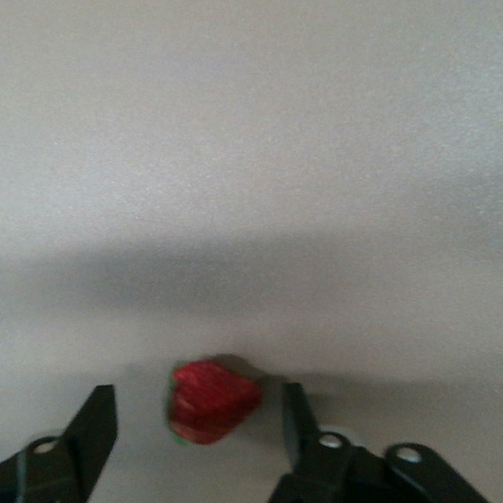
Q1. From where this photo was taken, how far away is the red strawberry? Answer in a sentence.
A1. It's roughly 0.154 metres from the lens.

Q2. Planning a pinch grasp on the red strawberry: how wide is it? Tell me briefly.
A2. About 0.029 metres.

